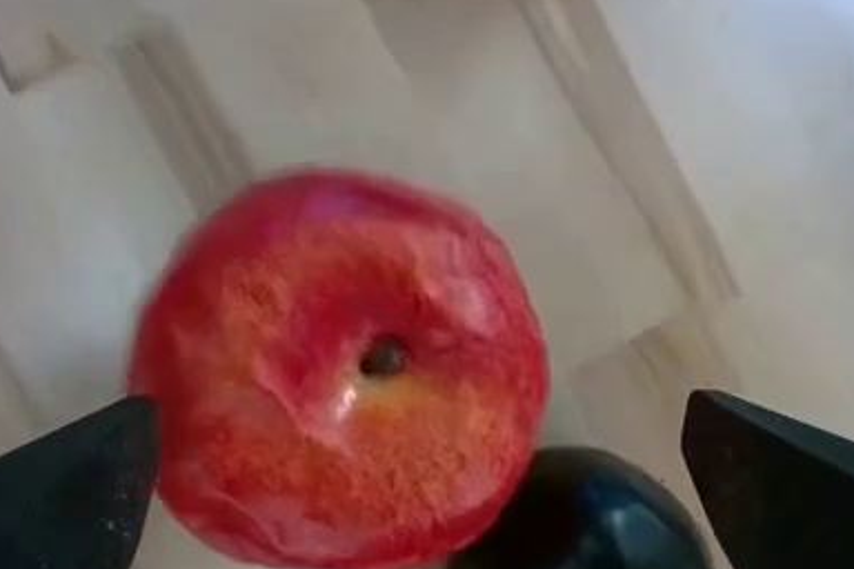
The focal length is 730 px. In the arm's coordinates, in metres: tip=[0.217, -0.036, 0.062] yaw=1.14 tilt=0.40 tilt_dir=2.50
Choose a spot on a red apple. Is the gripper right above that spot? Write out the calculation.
Red apple: pixel (339, 376)
Where the gripper would land: (434, 427)
Gap right in the image ≈ -0.015 m
Gap up in the image ≈ 0.008 m
Image right, in the arm's axes = (cos(yaw), sin(yaw)) = (cos(1.14), sin(1.14)) = (0.418, 0.909)
Image up, in the arm's axes = (-sin(yaw), cos(yaw)) = (-0.909, 0.418)
Move = gap right * image right + gap up * image up = -0.015 * (0.418, 0.909) + 0.008 * (-0.909, 0.418) = (-0.014, -0.010) m
New position = tip + move = (0.217, -0.036) + (-0.014, -0.010) = (0.203, -0.046) m
Distance to move = sqrt((-0.014)^2 + (-0.010)^2) = 0.017 m
Lined up (within 0.02 m)? 0.017 < 0.02, so yes
